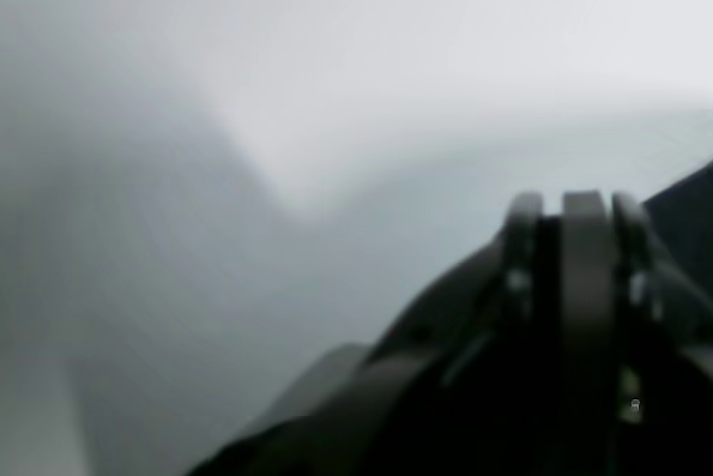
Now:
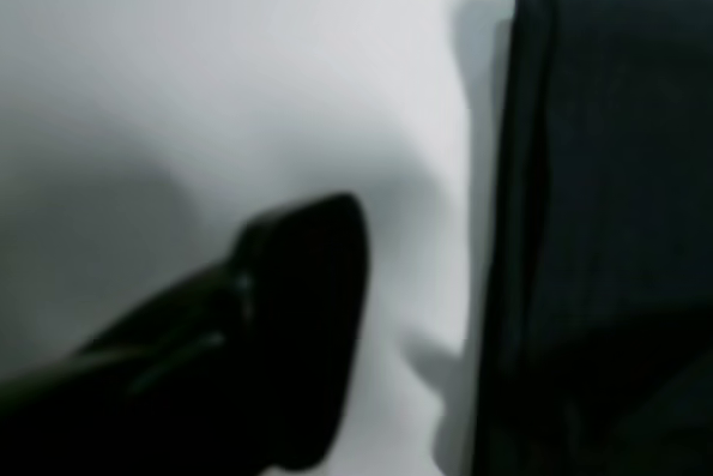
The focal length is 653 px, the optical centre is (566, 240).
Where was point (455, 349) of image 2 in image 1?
out of view
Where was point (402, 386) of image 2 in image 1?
out of view
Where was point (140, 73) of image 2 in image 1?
out of view
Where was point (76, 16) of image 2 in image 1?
out of view
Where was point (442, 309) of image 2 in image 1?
out of view
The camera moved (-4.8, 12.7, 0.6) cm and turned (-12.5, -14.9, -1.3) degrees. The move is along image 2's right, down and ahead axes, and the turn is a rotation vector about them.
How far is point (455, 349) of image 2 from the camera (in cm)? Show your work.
Match in image 1: out of view, so can't triangulate
Depth by eye ≈ 21.8 cm
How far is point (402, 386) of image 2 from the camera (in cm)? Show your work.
Match in image 1: out of view, so can't triangulate
Depth by eye ≈ 22.1 cm
